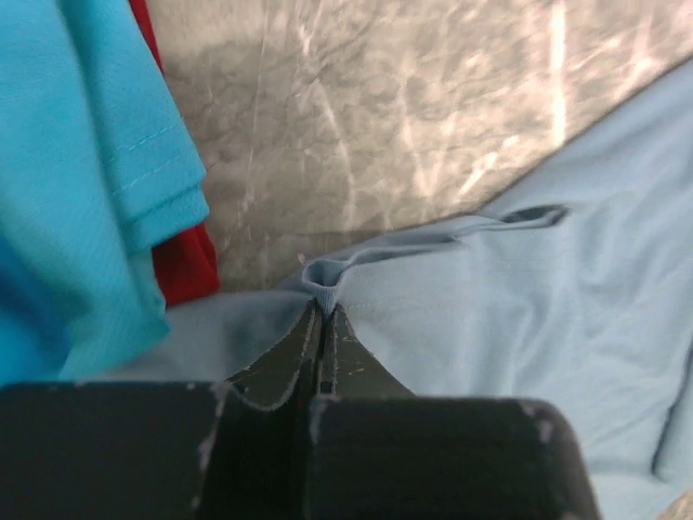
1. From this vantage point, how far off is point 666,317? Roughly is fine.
Around 30 centimeters.
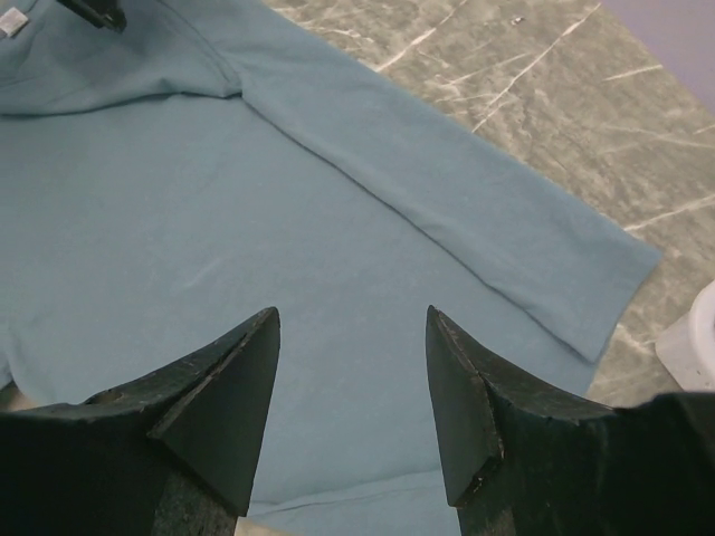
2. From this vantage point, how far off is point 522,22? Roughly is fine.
Around 45 centimeters.
